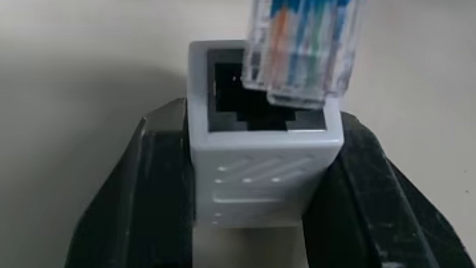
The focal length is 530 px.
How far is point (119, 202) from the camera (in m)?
0.069
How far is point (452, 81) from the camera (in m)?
0.115
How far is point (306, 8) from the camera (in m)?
0.064
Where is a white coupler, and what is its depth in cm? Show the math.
Location: (263, 153)
Endpoints: (188, 134), (342, 134)
Size in pixels = 342 − 188 = 154 px
Real size ≈ 2.1 cm
Distance = focal length × real size ÷ size in pixels = 530 × 2.1 ÷ 154 = 7.2 cm
